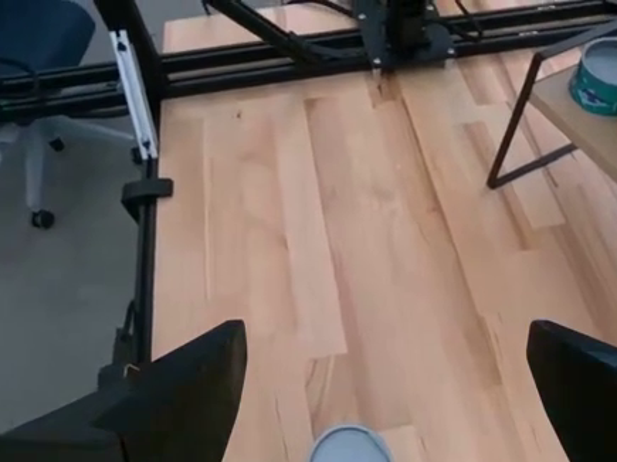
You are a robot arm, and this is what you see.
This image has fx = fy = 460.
Compute the x-y correction (gripper frame, no approach) needed to point the gripper at the teal-sided can. Use millimetres.
218 millimeters to the right, then 69 millimeters up
Along the approach direction, how far is the teal-sided can past the fingertips in millimetres?
331 millimeters
